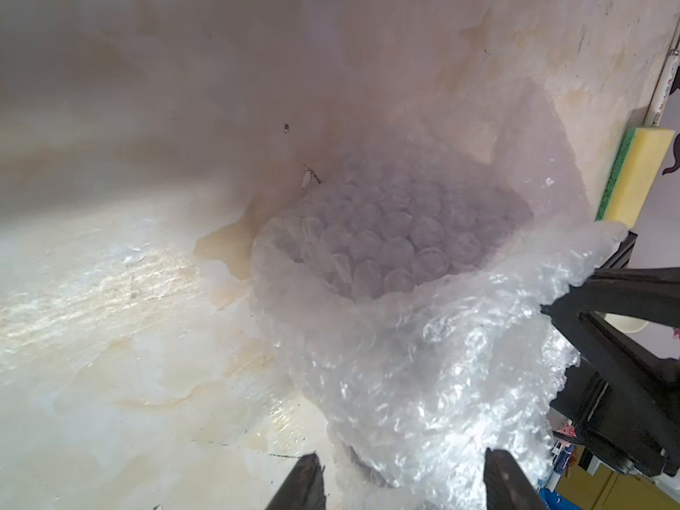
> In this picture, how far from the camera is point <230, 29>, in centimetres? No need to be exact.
13 cm
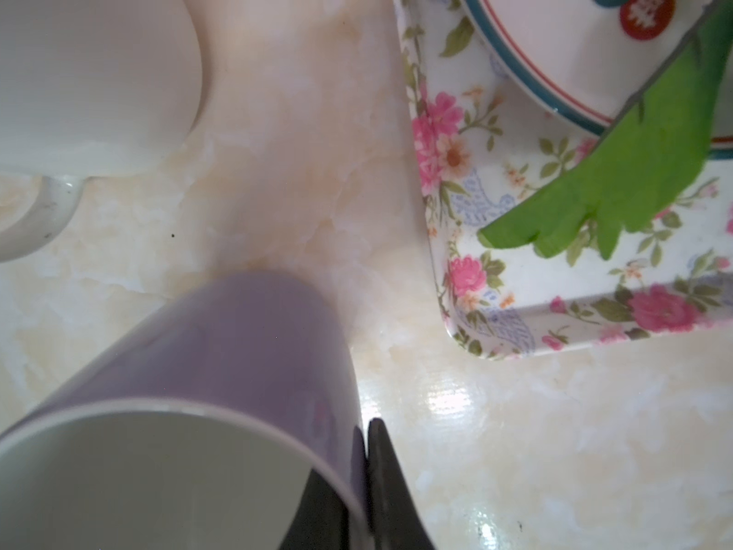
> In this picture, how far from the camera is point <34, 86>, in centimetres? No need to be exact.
7 cm
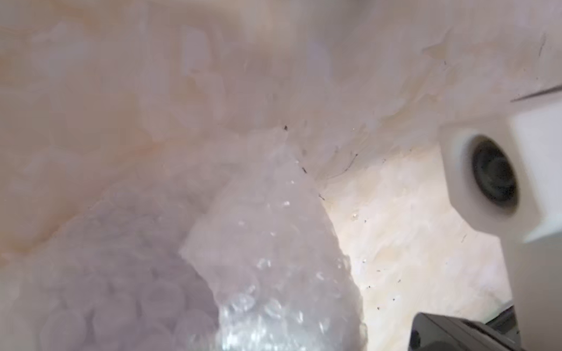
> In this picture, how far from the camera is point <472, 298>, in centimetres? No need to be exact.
39 cm
